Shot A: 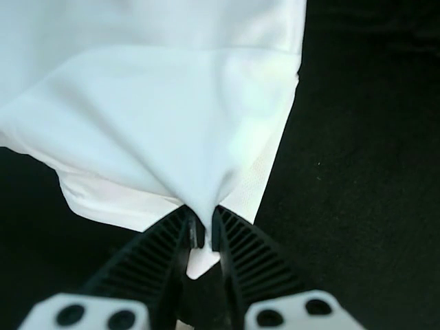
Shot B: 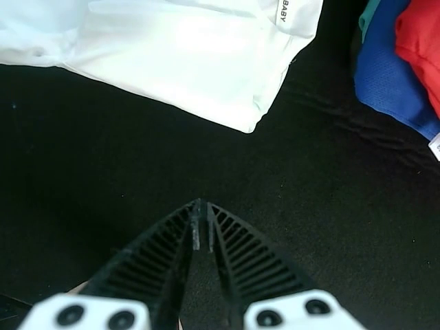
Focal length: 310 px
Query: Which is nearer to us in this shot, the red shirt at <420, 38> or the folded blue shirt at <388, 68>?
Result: the red shirt
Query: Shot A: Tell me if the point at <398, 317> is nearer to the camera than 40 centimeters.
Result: yep
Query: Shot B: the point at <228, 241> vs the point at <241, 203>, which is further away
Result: the point at <241, 203>
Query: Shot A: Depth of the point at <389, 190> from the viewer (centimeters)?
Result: about 18.3 centimeters
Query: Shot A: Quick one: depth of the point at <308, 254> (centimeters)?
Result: about 20.0 centimeters
